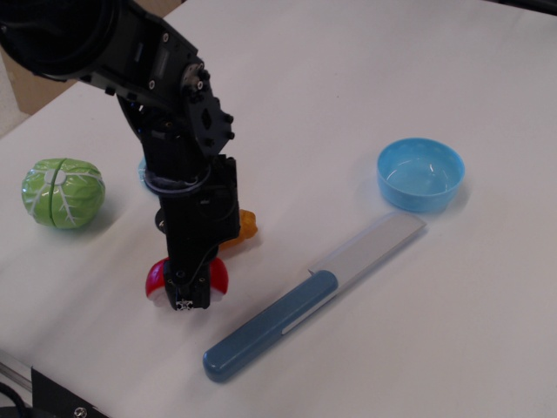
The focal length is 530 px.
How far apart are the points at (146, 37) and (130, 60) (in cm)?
1.5
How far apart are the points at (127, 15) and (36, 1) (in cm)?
5.3
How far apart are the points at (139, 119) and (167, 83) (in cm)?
6.0
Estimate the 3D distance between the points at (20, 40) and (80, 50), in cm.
2.3
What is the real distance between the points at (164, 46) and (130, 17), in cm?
2.2
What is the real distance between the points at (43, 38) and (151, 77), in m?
0.061
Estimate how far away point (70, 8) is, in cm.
18.0
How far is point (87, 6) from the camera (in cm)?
18.3
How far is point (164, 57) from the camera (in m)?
0.238
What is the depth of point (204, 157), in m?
0.295
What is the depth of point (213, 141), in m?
0.301
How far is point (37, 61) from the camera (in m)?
0.187
